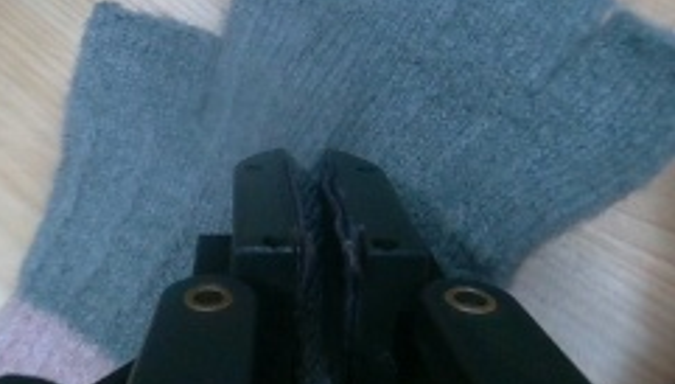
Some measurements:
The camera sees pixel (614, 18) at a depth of 5.3 in.
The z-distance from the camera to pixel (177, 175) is 4.4 in.
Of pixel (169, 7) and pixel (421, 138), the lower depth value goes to pixel (421, 138).
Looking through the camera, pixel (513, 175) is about 4.8 in away.
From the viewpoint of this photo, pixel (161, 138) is 4.7 in away.
